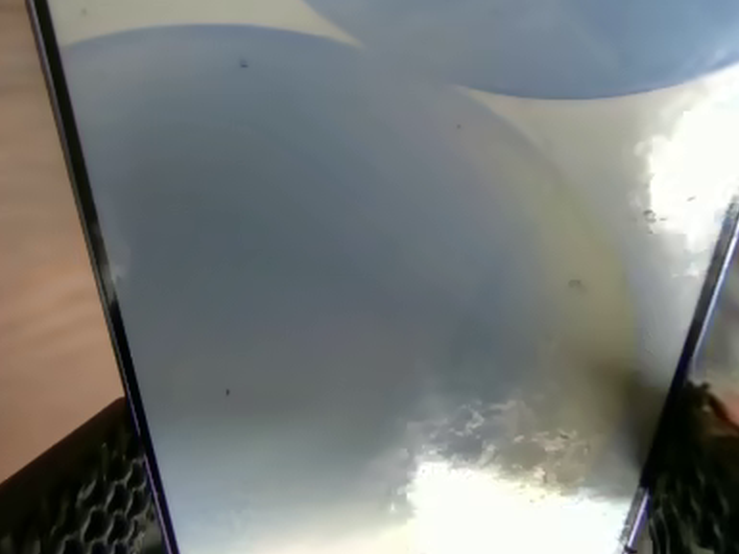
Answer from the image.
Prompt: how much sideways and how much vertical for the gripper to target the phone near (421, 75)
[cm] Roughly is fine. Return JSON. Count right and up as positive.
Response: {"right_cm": 1, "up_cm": 6}

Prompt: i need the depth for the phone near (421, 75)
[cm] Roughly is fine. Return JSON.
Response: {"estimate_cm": 6}

